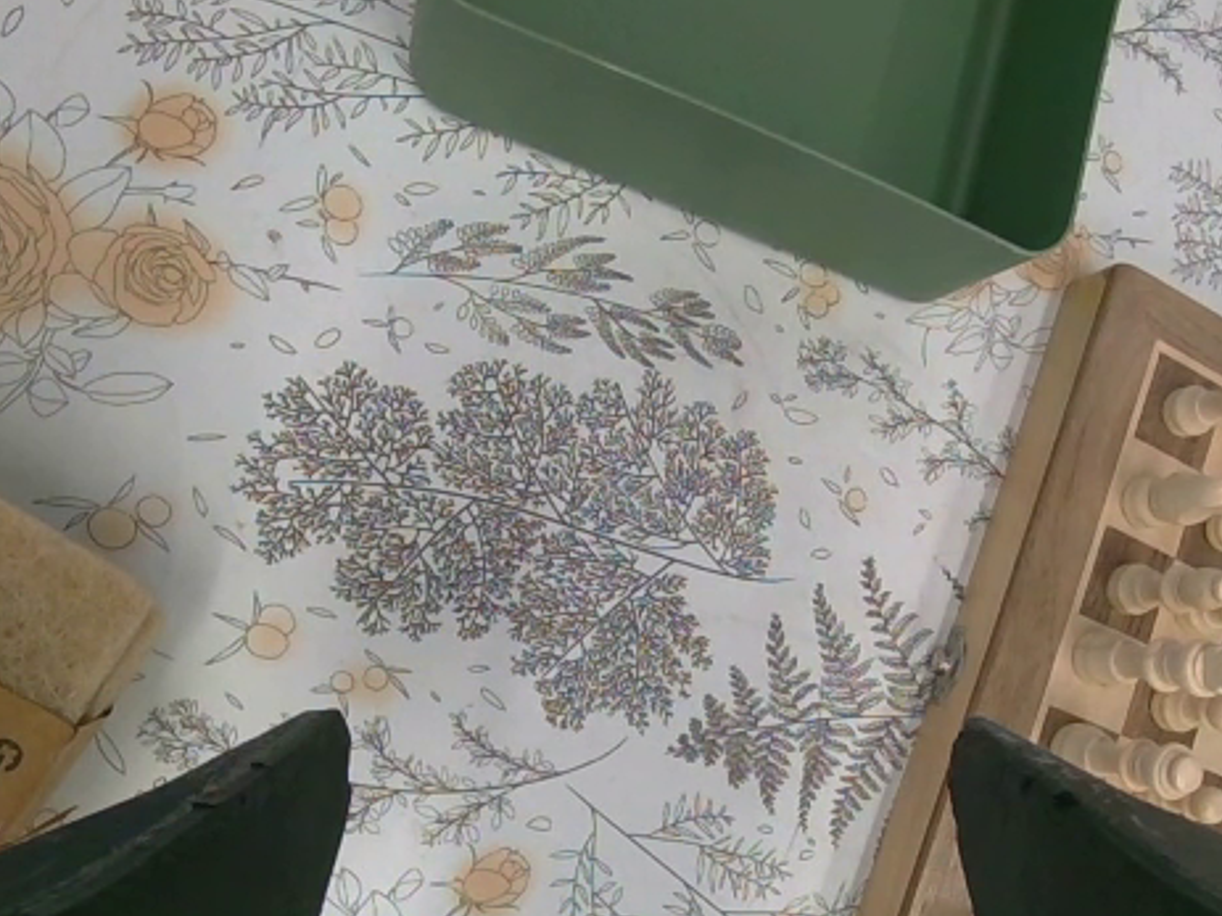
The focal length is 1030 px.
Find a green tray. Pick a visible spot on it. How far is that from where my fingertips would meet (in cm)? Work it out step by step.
Where the fingertips would meet: at (642, 734), depth ≈ 14.9 cm
Green tray: at (872, 114), depth ≈ 32.7 cm
Forward = object depth - fingertip depth = 32.7 - 14.9 = 17.8 cm
Right of the fingertips ≈ 7.1 cm
Down from the fingertips ≈ -17.5 cm
Distance = √(forward² + right² + down²) = √(17.8² + 7.1² + (-17.5)²) = 26.0 cm
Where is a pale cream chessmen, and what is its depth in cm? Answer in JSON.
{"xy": [1194, 407], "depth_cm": 33.1}
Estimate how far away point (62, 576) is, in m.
0.214
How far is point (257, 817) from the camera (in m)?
0.119
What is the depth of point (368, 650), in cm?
28.2
